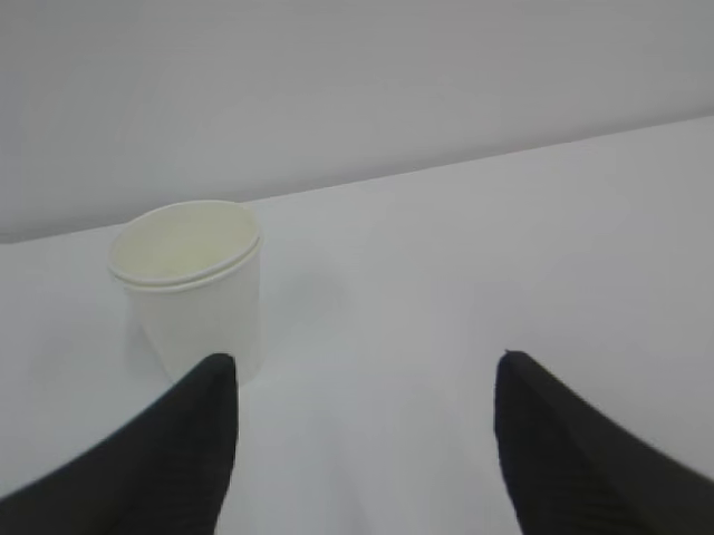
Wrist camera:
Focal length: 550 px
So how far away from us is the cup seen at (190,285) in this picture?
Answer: 244 mm
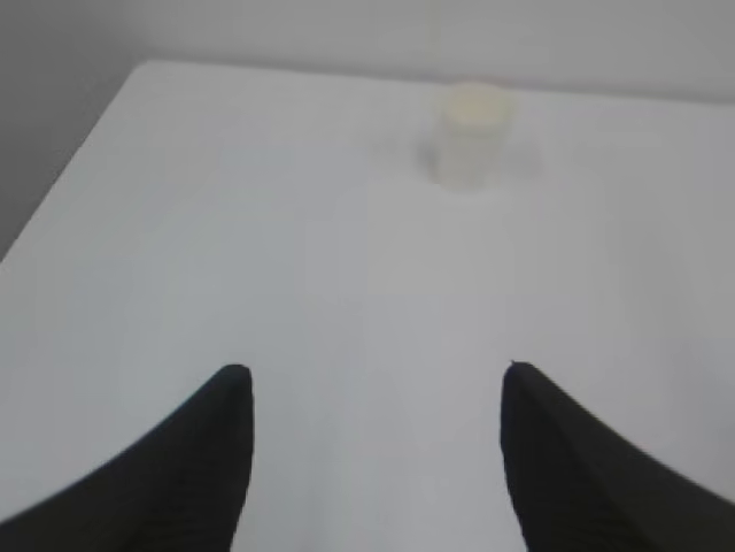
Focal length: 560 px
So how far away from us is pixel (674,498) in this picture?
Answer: 72 mm
